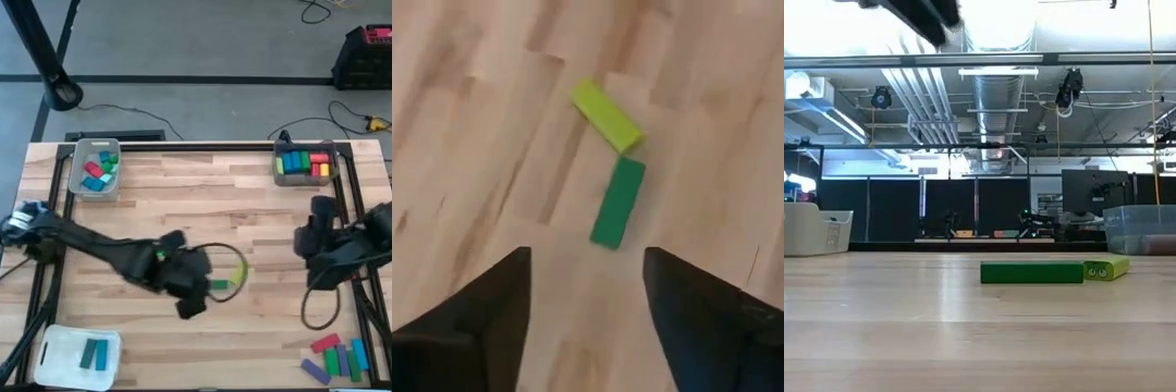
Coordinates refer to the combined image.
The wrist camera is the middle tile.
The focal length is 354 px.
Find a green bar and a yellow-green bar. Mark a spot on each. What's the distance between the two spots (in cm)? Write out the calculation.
Green bar: at (618, 201), depth ≈ 29.0 cm
Yellow-green bar: at (608, 113), depth ≈ 30.8 cm
Offset across the image ≈ 7.7 cm
Depth offset = 30.8 - 29.0 = 1.8 cm
Distance = √(offset across the image² + depth offset²) = √(7.7² + 1.8²) = 7.9 cm
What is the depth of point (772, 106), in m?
0.305
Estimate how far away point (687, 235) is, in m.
0.289
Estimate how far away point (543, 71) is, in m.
0.339
